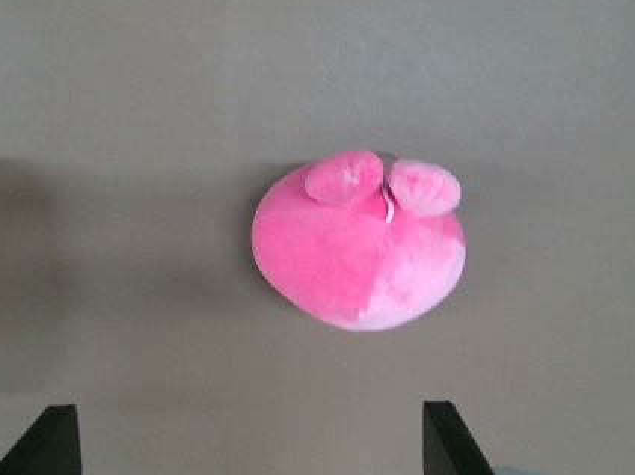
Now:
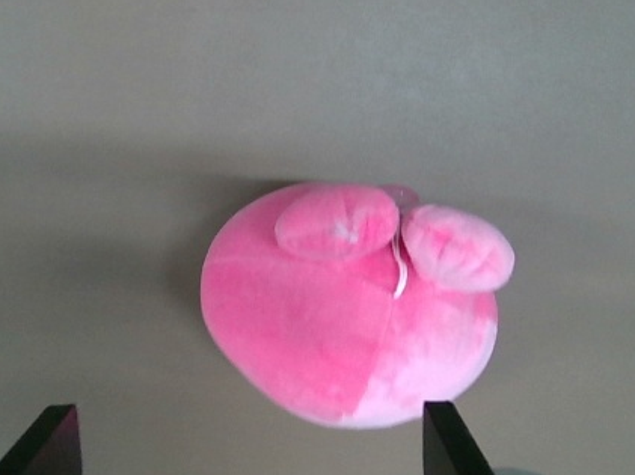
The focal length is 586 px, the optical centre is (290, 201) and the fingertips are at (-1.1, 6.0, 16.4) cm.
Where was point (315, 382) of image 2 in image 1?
[340, 287]
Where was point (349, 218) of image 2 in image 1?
[351, 168]
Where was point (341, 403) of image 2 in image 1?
[358, 300]
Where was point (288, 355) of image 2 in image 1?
[320, 271]
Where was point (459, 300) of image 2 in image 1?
[431, 224]
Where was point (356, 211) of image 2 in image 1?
[355, 164]
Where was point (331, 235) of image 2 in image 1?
[341, 181]
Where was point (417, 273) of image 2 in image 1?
[400, 207]
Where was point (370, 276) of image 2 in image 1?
[369, 211]
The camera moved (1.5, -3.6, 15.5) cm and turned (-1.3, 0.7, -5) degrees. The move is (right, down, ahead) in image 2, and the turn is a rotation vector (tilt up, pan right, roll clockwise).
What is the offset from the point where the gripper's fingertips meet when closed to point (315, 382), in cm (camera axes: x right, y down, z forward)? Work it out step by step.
Same point in image 1: (340, 287)
Lens distortion: small
With the camera's turn undone = (340, 287) rotated by (1.3, -0.7, 5) degrees = (326, 277)
Shift in y = 277 - 382 = -105 px
Pixels from centre = 277 - 201 = 76 px
Depth = (focal length * move down - pixels from centre * move ahead) / shift = (586 * (-3.6) - 76 * 15.5) / (-105) = (-2109.6 - 1178) / (-105) = -3287.6 / (-105) = 31.3 cm
Right of the camera = (x - centre x) * depth / focal length = (315 - 290) * 31.3 / 586 = 1.3 cm
Down from the camera = (y - centre y) * depth / focal length = (382 - 201) * 31.3 / 586 = 9.7 cm
Offset = (right, down, depth) - fingertips = (1.3, 9.7, 31.3) - (-1.1, 6.0, 16.4) = (2.4, 3.7, 14.9) cm
If I closed now, would that point be between the fingertips? no
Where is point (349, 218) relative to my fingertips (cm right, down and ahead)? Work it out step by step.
Same point in image 1: (351, 168)
Lens distortion: small
With the camera's turn undone = (351, 168) rotated by (1.3, -0.7, 5) degrees = (347, 160)
Shift in y = 160 - 218 = -58 px
Pixels from centre = 160 - 201 = -41 px
Depth = (focal length * move down - pixels from centre * move ahead) / shift = (586 * (-3.6) - (-41) * 15.5) / (-58) = (-2109.6 - (-635.5)) / (-58) = -1474.1 / (-58) = 25.4 cm
Right of the camera = (x - centre x) * depth / focal length = (349 - 290) * 25.4 / 586 = 2.6 cm
Down from the camera = (y - centre y) * depth / focal length = (218 - 201) * 25.4 / 586 = 0.7 cm
Offset = (right, down, depth) - fingertips = (2.6, 0.7, 25.4) - (-1.1, 6.0, 16.4) = (3.7, -5.3, 9.0) cm
If I closed now, would that point be between the fingertips? no
